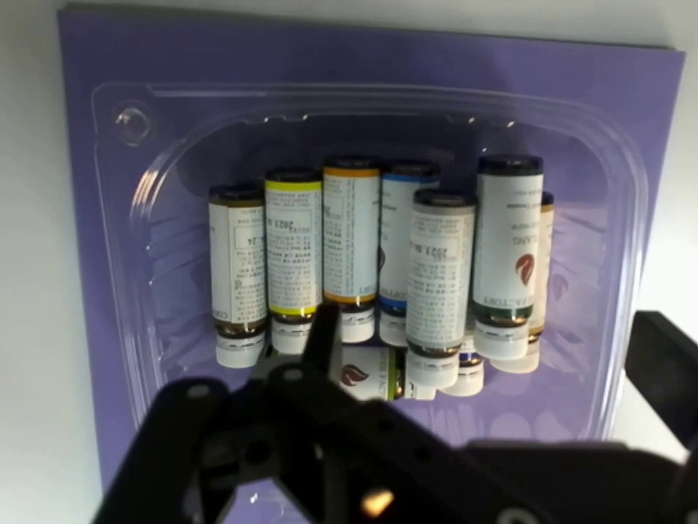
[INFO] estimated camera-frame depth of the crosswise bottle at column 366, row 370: 0.236 meters
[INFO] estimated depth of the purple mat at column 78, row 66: 0.237 meters
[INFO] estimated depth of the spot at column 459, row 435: 0.259 meters
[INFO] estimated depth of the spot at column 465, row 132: 0.228 meters
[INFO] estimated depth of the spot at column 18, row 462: 0.294 meters
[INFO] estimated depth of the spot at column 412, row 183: 0.212 meters
